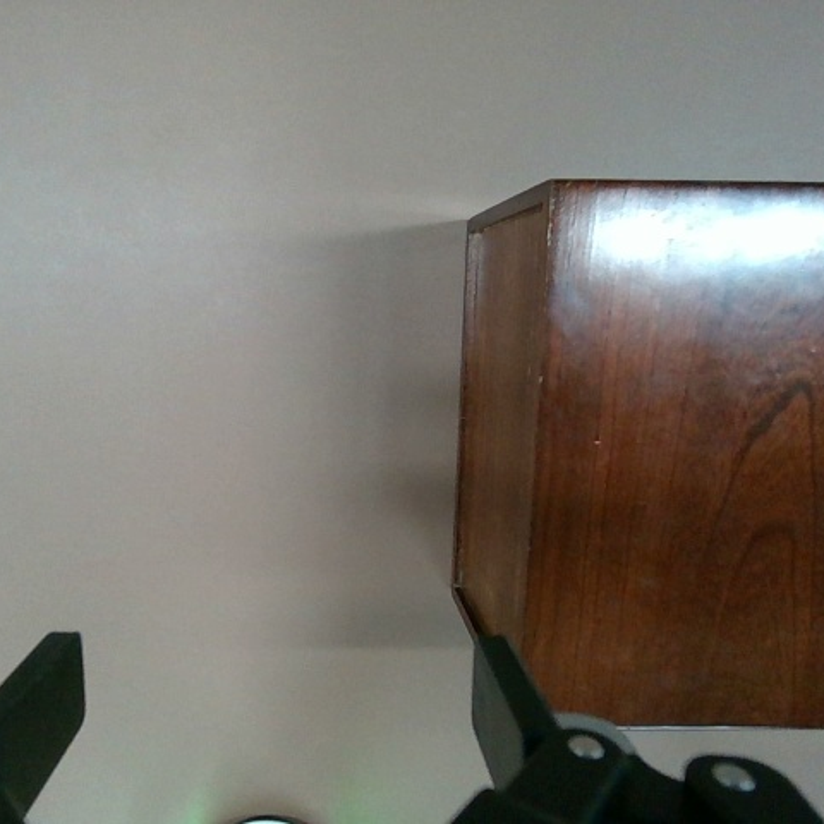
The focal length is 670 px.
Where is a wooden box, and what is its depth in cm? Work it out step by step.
Location: (675, 447)
Endpoints: (657, 182), (657, 723)
Size in pixels = 723 - 182 = 541 px
True size: about 33.9 cm
Distance from the camera = focal length * true size / size in pixels = 670 * 33.9 / 541 = 42.0 cm
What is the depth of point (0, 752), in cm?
11.3
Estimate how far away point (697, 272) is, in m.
0.381
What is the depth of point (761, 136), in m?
0.569
